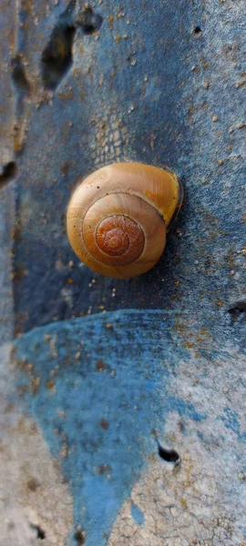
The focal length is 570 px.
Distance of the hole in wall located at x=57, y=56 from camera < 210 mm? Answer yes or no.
Yes.
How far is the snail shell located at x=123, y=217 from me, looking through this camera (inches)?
3.5 in.
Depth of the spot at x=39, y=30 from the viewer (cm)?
10.3 cm.
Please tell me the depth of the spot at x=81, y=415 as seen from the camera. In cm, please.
10.5 cm.
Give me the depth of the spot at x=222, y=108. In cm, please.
9.0 cm.
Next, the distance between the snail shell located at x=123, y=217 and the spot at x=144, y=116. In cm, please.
2.0 cm.
